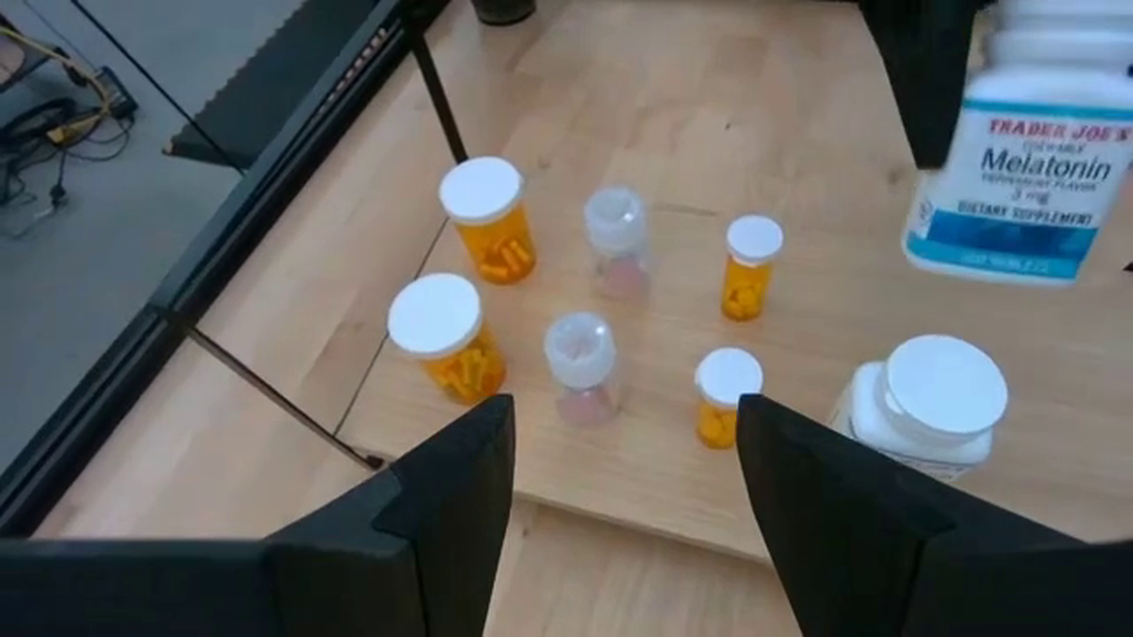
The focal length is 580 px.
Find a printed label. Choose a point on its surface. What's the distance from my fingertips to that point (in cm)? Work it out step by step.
Where the fingertips would meet: pixel (623, 423), depth ≈ 11.0 cm
Printed label: pixel (1013, 209), depth ≈ 17.7 cm
Forward = object depth − fingertip depth = 17.7 − 11.0 = 6.7 cm
Right of the fingertips ≈ 12.8 cm
Down from the fingertips ≈ -5.5 cm
Total distance = √(forward² + right² + down²) = √(6.7² + 12.8² + (-5.5)²) = 15.5 cm
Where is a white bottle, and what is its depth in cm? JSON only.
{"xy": [923, 404], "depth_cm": 19.9}
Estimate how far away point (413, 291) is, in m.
0.277
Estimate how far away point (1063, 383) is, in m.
0.278
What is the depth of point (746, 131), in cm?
46.3
